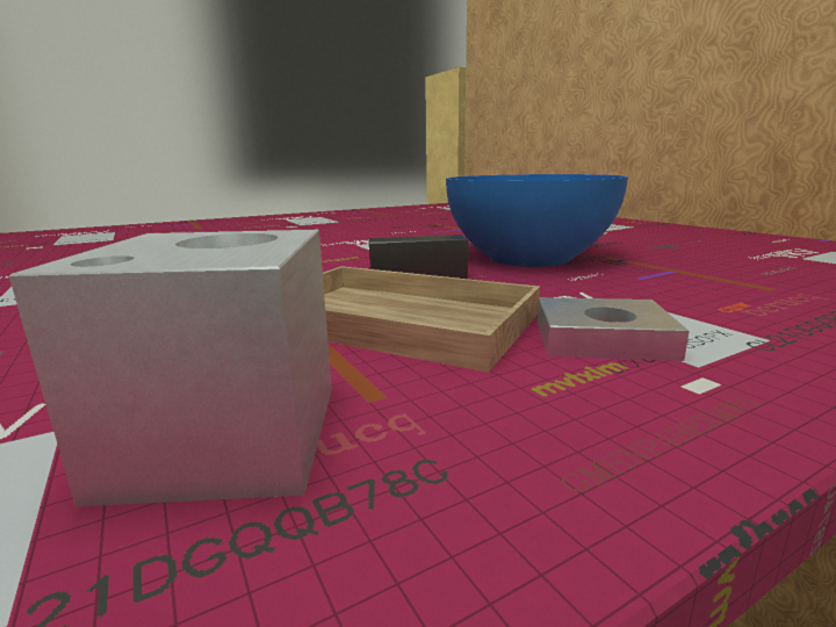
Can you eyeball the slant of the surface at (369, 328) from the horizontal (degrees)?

90

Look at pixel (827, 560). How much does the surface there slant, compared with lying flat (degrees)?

90

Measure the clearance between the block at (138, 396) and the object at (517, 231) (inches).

9.0

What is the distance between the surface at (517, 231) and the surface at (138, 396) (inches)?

12.6

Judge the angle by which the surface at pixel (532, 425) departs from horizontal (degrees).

0

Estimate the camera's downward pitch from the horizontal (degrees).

18

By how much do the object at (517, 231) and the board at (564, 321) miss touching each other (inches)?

4.8

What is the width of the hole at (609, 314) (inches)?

1.0

